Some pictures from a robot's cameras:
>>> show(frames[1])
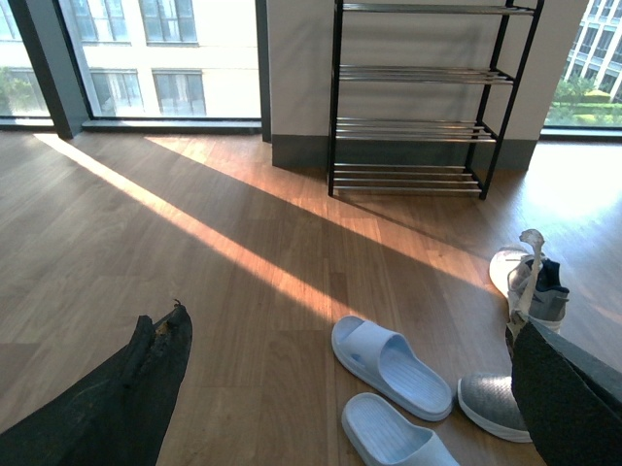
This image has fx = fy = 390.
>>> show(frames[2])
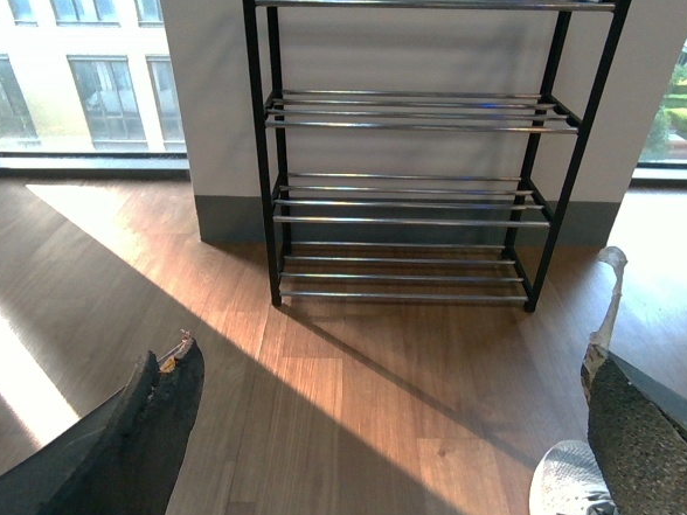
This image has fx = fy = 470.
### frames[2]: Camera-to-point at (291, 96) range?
0.902 meters

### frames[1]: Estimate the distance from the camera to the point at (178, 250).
0.963 meters

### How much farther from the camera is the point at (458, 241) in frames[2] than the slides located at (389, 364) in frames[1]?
0.425 meters

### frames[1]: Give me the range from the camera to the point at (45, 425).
0.060 meters

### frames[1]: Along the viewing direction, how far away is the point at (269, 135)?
1.581 meters

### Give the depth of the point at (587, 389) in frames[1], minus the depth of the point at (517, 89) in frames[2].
-0.815 meters

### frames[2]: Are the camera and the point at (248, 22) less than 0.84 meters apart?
yep

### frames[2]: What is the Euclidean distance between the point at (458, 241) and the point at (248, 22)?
0.688 meters

